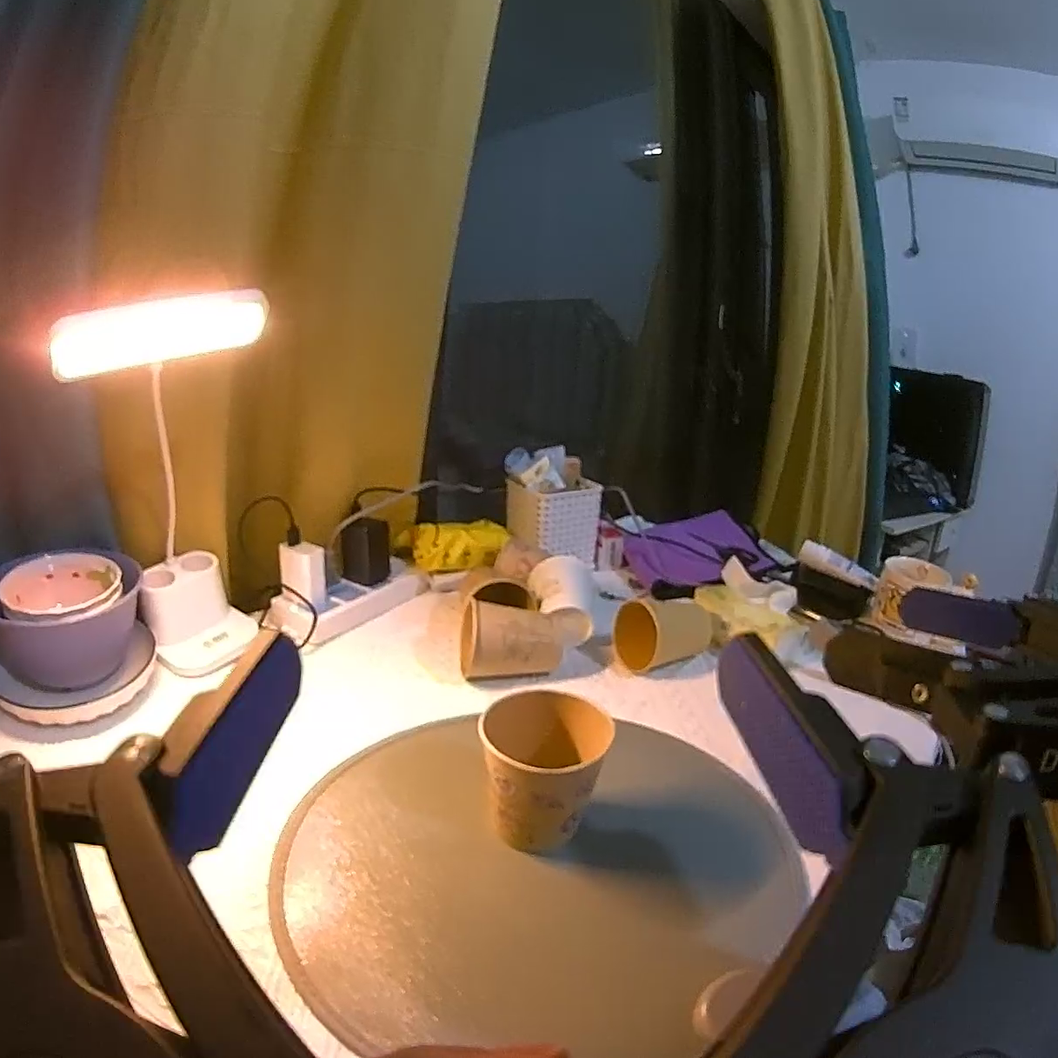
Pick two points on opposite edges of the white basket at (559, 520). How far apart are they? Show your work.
Physical size: about 12.0 cm
Edges: (507, 513), (598, 524)
Apparent size = sqrt((598 - 507)^2 + (524 - 513)^2) = 92 px
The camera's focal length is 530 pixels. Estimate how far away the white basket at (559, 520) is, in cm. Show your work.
Depth = focal length * physical size / apparent size = 530 * 12.0 / 92 = 69.1 cm
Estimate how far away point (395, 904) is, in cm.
21.5
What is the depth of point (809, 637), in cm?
45.2
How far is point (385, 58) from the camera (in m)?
0.399
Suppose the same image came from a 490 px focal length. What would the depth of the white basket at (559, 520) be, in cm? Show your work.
Depth = focal length * physical size / apparent size = 490 * 12.0 / 92 = 63.9 cm
